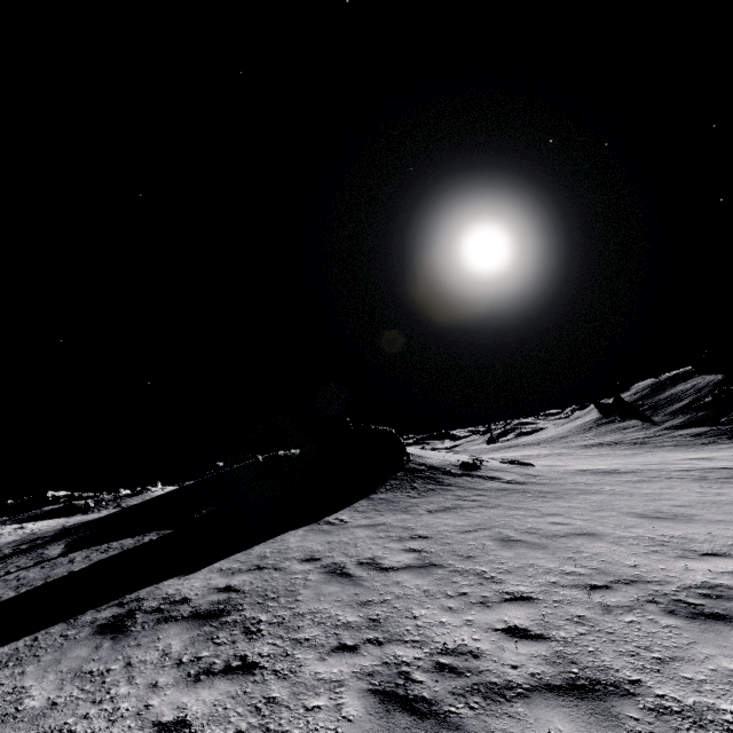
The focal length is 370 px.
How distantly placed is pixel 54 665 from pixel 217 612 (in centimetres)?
230

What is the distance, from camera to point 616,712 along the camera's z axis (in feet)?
10.9

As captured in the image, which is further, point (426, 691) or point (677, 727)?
point (426, 691)

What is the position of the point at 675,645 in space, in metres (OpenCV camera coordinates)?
(3.55, 3.21, 4.21)

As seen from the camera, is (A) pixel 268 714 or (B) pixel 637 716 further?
(A) pixel 268 714

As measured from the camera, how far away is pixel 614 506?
11125 millimetres

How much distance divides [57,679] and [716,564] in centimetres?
1048

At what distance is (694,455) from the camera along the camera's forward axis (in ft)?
84.5

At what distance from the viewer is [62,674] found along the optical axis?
530 cm

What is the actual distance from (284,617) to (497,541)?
17.2 ft

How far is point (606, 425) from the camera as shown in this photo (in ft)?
171

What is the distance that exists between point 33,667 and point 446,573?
22.6 feet

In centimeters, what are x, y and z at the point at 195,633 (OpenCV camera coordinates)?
(-276, 432, 592)

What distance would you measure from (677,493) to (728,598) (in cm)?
937

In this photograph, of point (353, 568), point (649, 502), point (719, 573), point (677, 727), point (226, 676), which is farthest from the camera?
point (649, 502)

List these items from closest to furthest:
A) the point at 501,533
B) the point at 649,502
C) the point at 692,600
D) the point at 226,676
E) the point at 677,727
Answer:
the point at 677,727 → the point at 226,676 → the point at 692,600 → the point at 501,533 → the point at 649,502

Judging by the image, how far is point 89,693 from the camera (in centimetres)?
470

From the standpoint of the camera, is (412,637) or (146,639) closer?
(412,637)

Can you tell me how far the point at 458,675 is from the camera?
4082mm

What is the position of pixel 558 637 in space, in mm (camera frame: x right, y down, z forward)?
(2417, 3412, 4617)

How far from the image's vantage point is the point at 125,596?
8195 mm

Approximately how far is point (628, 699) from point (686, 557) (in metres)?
4.72

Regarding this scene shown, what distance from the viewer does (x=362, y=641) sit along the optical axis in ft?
16.4
